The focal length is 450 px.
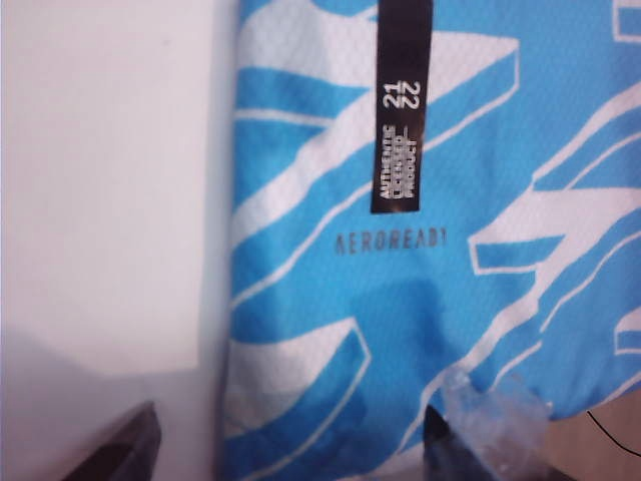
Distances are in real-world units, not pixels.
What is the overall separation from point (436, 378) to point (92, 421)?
8.9 cm

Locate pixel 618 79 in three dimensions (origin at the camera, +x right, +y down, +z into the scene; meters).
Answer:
(0.094, -0.053, 0.148)

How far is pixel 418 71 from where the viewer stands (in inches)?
4.46

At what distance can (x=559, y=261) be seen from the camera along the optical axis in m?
0.152

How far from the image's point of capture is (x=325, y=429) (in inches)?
4.50

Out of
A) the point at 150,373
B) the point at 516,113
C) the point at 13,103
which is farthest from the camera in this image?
the point at 516,113

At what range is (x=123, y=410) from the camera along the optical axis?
10.1 cm

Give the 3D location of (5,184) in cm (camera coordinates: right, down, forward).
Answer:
(-5.8, -1.0, 8.2)

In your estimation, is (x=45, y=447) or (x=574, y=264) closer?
(x=45, y=447)

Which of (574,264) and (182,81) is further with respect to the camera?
(574,264)

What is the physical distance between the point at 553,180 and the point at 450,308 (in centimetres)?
5.4

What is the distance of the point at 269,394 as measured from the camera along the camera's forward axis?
0.107 m

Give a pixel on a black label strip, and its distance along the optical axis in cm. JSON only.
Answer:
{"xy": [401, 105], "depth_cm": 11.3}

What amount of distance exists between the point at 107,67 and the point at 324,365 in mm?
79

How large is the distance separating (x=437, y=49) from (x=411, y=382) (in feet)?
0.291

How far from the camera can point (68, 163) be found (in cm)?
8.6

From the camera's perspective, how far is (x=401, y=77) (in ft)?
0.366

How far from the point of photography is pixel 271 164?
0.325 feet
